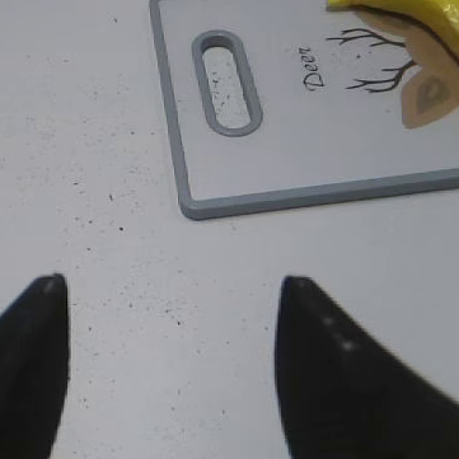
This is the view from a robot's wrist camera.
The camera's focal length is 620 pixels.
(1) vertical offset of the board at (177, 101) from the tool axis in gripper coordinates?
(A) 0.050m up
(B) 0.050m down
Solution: (B)
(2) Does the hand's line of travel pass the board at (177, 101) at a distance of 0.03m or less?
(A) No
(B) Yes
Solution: (A)
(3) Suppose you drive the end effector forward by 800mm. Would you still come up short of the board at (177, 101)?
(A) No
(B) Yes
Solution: (A)
